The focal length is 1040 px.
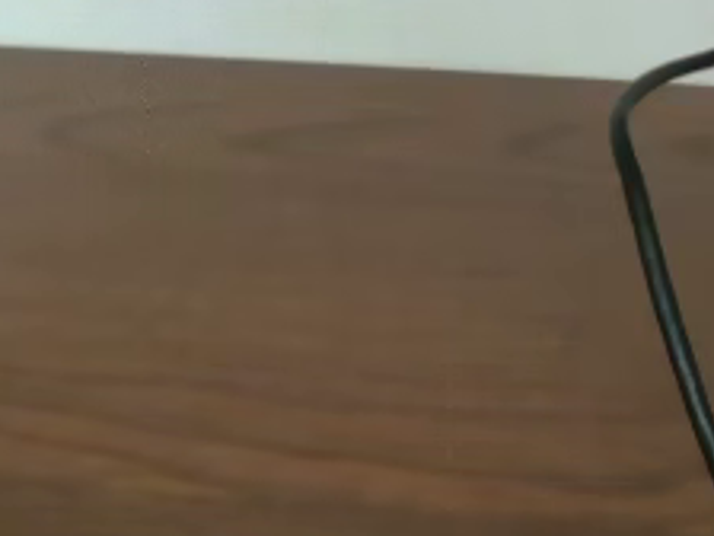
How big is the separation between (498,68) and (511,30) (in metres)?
0.024

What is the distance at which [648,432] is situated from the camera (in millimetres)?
348

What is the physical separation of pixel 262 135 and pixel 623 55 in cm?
21.7

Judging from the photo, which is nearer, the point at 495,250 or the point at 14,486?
the point at 14,486

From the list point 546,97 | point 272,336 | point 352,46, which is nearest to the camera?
point 272,336

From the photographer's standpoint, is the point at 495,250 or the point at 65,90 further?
the point at 65,90

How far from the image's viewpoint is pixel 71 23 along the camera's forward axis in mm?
623

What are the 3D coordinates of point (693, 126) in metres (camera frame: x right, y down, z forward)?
(0.180, -0.075, 0.544)

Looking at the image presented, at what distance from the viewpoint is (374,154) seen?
521 millimetres

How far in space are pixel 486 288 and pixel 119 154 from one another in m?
0.208

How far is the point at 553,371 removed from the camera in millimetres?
378

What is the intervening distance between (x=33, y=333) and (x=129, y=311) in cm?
3.7

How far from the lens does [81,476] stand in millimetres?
338

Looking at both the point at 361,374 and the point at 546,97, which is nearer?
the point at 361,374

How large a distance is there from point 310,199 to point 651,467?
0.214 m

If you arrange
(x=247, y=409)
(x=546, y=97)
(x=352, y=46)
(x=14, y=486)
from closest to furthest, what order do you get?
(x=14, y=486) → (x=247, y=409) → (x=546, y=97) → (x=352, y=46)

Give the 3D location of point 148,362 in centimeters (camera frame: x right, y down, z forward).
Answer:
(-7.6, 3.5, 38.7)

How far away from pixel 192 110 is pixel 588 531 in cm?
34.1

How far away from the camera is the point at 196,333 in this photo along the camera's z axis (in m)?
0.401

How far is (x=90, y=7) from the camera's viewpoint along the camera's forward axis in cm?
61.7

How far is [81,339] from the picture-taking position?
0.399 meters

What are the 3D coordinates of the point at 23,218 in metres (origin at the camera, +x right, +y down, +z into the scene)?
(-0.148, -0.022, 0.474)

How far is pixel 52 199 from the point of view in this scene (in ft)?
1.600
